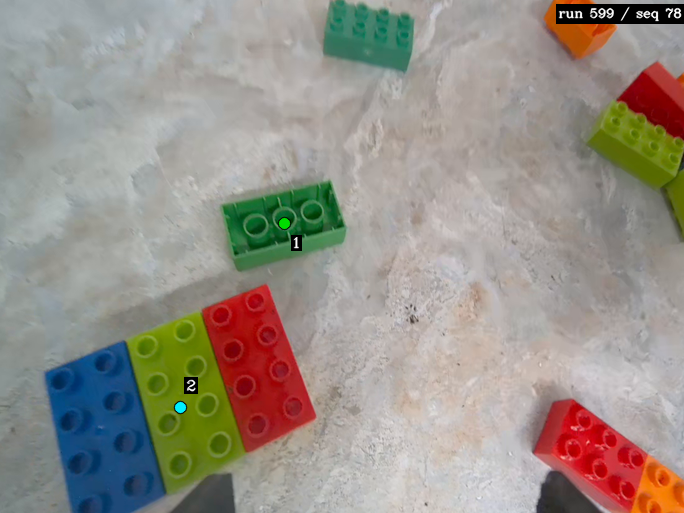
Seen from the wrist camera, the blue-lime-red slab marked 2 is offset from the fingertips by 8.5 cm left.
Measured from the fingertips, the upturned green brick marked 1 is 16.9 cm away.
